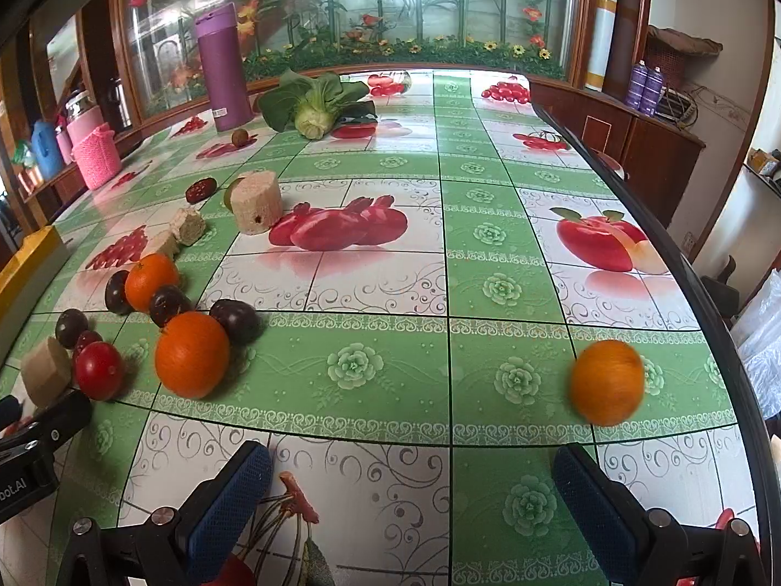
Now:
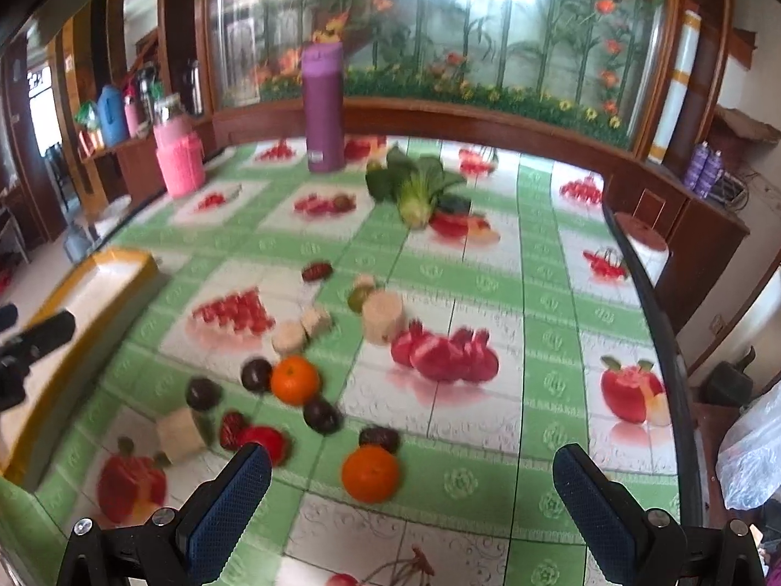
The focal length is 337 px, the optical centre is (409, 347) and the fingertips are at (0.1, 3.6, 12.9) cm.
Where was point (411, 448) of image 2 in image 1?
[281, 328]
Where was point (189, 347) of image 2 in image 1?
[77, 297]
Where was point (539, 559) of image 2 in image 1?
[512, 478]
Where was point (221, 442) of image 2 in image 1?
[75, 372]
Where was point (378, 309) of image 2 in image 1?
[245, 188]
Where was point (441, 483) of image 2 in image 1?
[323, 369]
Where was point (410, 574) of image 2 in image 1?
[279, 523]
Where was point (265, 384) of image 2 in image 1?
[122, 295]
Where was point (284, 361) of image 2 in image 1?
[139, 263]
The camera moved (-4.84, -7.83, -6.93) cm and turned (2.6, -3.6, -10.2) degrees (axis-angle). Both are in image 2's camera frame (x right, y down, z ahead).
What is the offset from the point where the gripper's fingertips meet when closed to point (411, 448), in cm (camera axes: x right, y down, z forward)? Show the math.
In image 1: (281, 328)
Lens distortion: small
With the camera's turn undone = (281, 328) rotated by (-2.6, 3.6, 10.2) degrees = (309, 324)
Parallax in y = 324 − 448 = -124 px
Pixels from centre = 324 − 347 = -23 px
Depth = (focal length × move down − pixels from centre × move ahead) ÷ parallax = (337 × (-7.83) − (-23) × (-6.93)) ÷ (-124) = (-2638.71 − 159.39) ÷ (-124) = -2798.1 ÷ (-124) = 22.6 cm
Right of the camera ≈ 0.1 cm
Down from the camera ≈ 7.0 cm
Offset = (right, down, depth) − fingertips = (0.1, 7.0, 22.6) − (0.1, 3.6, 12.9) = (0.0, 3.4, 9.7) cm
Between the fingers? no
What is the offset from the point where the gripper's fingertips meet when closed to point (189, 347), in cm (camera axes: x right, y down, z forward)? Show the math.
In image 1: (77, 297)
Lens distortion: too large to triangulate
Estimated depth ≈ 25.5 cm
Right of the camera ≈ -19.7 cm
Down from the camera ≈ 0.0 cm
Offset = (right, down, depth) − fingertips = (-19.7, 0.0, 25.5) − (0.1, 3.6, 12.9) = (-19.8, -3.6, 12.6) cm
Between the fingers? no
